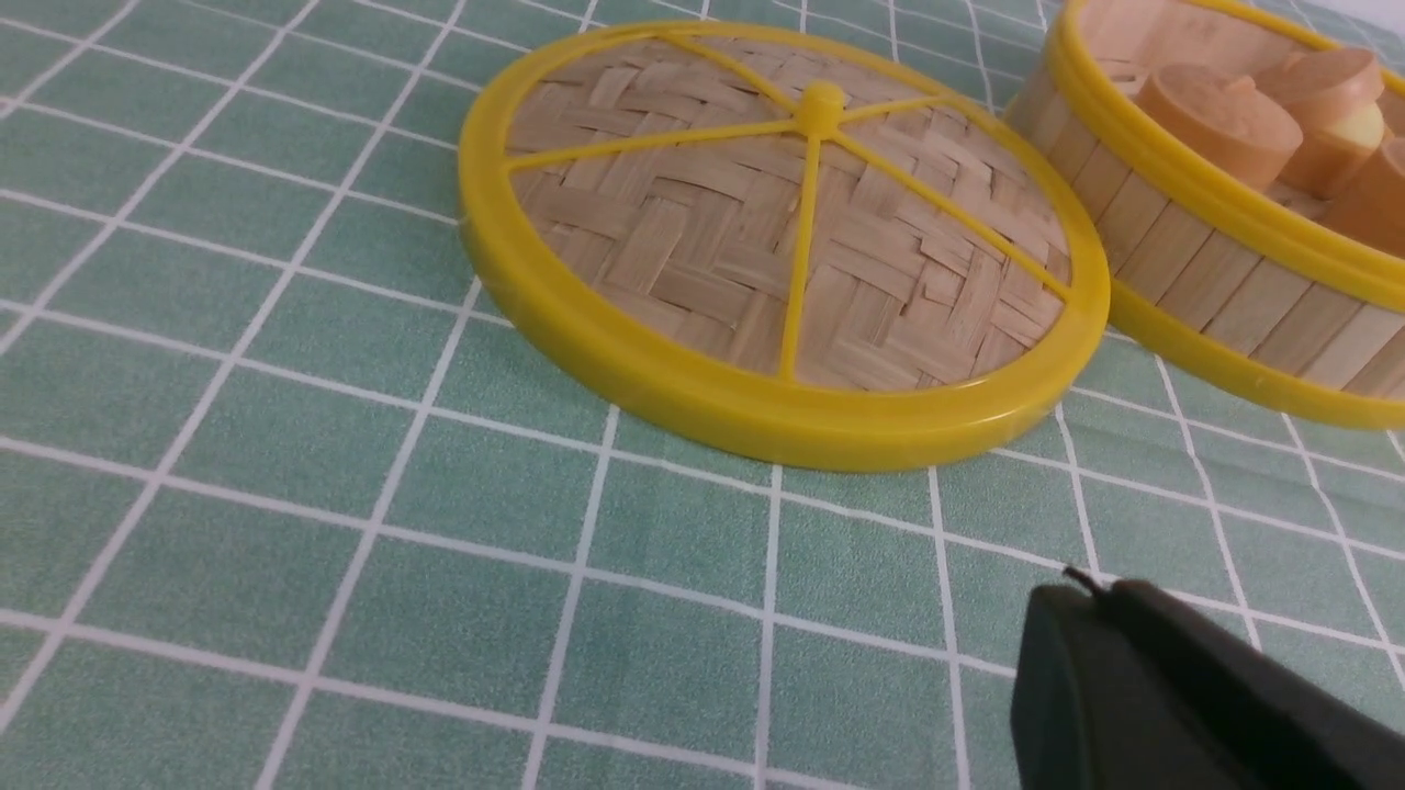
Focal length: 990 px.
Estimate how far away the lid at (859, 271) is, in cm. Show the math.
Physical span ≈ 20.3 cm
Edge pixels: (463, 140), (1091, 349)
Span in the image = √((1091 - 463)² + (349 - 140)²) = 662 px
Distance from the camera = focal length × physical span / span in the image = 990 × 20.3 / 662 = 30.4 cm
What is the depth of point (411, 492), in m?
0.233
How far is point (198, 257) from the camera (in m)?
0.266
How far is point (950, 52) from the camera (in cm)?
49.5
